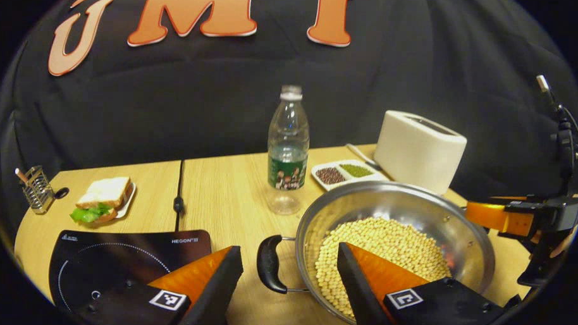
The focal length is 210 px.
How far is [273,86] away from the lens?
0.487m

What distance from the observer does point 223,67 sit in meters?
0.419

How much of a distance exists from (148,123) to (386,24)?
2.623ft

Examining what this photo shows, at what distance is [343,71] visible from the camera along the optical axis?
1.708 ft

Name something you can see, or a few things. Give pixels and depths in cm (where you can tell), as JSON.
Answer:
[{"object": "cooktop", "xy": [102, 258]}, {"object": "tabletop", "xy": [234, 189], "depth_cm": 38.4}, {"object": "sandwich", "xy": [102, 199]}, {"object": "bottle", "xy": [288, 148]}]

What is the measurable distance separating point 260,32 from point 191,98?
25.5 cm

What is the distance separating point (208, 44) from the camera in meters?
0.373

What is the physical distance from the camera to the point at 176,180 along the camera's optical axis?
0.386 meters

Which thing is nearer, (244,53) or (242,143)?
(244,53)

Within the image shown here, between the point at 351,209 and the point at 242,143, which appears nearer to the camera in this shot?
the point at 351,209

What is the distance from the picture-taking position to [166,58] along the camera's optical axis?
35.1 cm

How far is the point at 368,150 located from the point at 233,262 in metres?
0.554

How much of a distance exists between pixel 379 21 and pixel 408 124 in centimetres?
46.8

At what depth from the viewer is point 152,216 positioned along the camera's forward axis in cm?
27.6

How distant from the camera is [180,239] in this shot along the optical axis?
0.203 meters

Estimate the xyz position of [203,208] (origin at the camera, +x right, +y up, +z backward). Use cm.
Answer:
(-14.8, -9.2, -32.1)

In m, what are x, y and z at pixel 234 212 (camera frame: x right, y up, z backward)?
(-0.090, -0.096, -0.322)

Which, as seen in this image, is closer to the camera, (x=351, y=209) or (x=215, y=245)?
(x=215, y=245)
